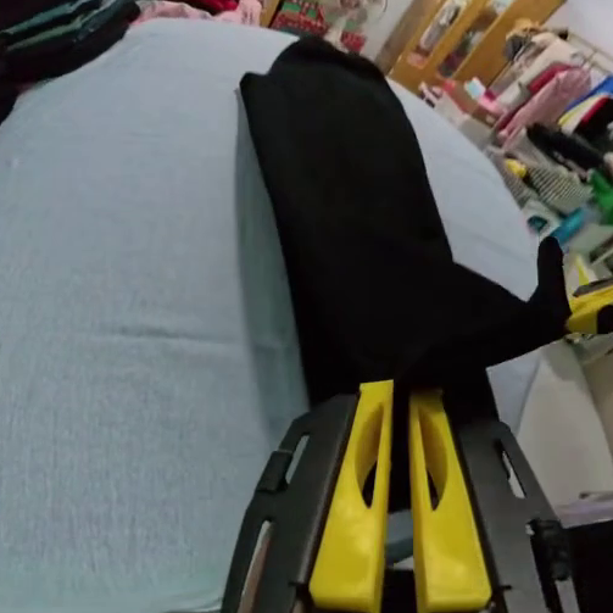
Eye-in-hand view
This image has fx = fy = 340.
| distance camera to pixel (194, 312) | 29.7 cm |
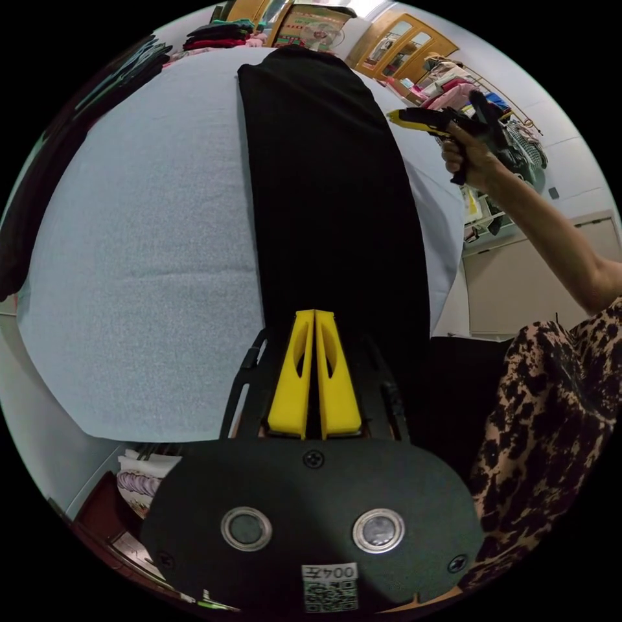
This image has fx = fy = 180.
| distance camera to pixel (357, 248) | 20.5 cm |
